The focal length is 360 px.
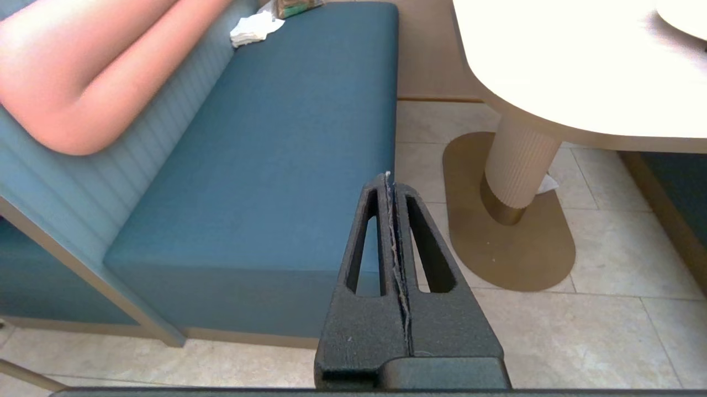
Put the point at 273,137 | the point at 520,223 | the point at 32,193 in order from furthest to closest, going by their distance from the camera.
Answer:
the point at 520,223 > the point at 273,137 > the point at 32,193

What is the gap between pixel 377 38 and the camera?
3.723 ft

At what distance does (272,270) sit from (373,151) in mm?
338

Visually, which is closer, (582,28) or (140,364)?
(582,28)

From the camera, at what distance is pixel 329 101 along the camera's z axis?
912 millimetres

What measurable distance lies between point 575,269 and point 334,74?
94.6 centimetres

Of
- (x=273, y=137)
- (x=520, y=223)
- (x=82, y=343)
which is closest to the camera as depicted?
(x=273, y=137)

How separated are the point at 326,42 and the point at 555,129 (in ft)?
3.006

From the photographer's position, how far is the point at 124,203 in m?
0.683

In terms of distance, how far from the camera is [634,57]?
46.5 cm

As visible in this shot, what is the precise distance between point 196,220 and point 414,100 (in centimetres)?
130.0

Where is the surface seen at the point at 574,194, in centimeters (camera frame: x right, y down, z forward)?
(81.3, -3.0, 130.7)

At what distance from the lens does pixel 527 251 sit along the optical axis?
1141 millimetres

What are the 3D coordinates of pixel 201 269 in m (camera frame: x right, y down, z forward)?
(-0.262, 0.116, 0.621)

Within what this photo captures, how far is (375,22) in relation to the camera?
1.211 m

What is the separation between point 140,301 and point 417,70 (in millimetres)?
1398

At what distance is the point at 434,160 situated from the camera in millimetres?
1426

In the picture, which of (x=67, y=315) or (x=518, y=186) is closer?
(x=67, y=315)

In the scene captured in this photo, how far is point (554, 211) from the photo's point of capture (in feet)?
4.055

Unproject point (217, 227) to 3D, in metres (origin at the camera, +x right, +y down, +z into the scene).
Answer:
(-0.250, 0.045, 0.663)

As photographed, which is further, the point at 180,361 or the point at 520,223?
the point at 520,223

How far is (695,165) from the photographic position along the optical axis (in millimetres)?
1078

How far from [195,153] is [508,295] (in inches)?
36.76
